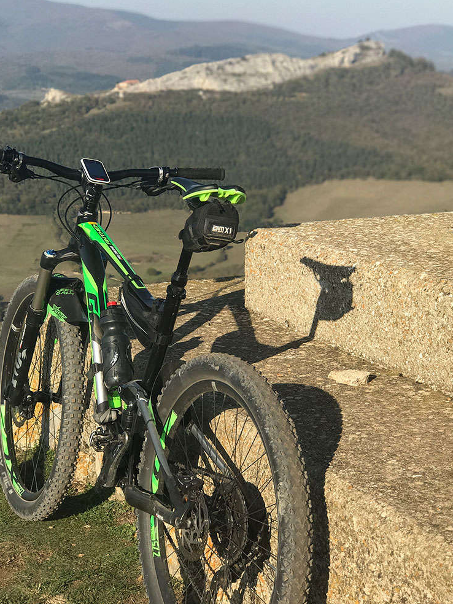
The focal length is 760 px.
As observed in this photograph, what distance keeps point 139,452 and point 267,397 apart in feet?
2.95

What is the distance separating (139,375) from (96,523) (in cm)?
85

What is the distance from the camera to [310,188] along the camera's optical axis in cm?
7630

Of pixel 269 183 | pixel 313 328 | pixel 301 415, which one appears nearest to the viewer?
pixel 301 415

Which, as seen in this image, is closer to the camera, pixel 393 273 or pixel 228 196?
pixel 228 196

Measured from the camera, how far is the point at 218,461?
285 centimetres

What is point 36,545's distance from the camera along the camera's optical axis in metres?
3.90

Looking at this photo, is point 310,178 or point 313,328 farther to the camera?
point 310,178

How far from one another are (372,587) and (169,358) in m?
2.07

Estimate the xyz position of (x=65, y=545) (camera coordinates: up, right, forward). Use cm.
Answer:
(-126, -83, 390)

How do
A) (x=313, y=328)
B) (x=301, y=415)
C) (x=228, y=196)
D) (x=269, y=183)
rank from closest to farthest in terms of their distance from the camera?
(x=228, y=196) < (x=301, y=415) < (x=313, y=328) < (x=269, y=183)

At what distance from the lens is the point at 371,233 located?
4.88 metres

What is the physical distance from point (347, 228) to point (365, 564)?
294 centimetres

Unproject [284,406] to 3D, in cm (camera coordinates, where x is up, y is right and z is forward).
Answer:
(-35, 20, 257)

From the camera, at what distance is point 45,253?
3.80m

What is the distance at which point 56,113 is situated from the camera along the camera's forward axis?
259 ft

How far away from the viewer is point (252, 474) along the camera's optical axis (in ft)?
9.77

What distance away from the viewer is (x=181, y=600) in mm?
3273

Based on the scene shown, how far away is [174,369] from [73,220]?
0.91 m

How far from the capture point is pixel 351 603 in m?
2.61

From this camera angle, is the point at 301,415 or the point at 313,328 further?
the point at 313,328

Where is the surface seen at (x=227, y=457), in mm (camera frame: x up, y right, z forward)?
(-635, 3, 3099)

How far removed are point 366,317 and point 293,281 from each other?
0.75 metres
